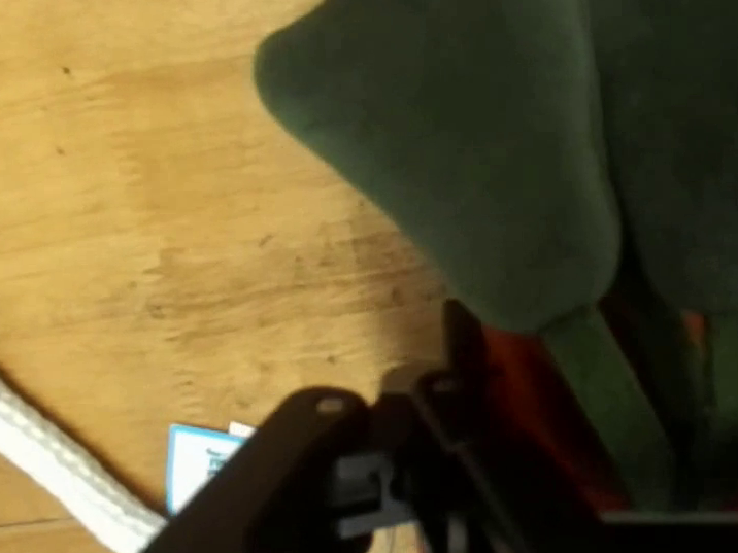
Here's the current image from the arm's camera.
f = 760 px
1. i need the depth for the plush located at column 656, row 104
I need it in meters.
0.110 m.
2. Compare the point at column 410, row 357 with the point at column 550, row 9: which one is closer to the camera?
The point at column 550, row 9.
3. Depth reading at the point at column 217, row 333? I need it in meters.
0.207 m.
4. Okay, the point at column 485, row 502 versus the point at column 524, row 411: which one's closer to the camera?
The point at column 485, row 502.
5. What distance is the point at column 346, row 105 from the camera at? I need it in meters.
0.122 m.
6. The point at column 699, row 379 is how far from the camera? I need it in meters.
0.115 m.
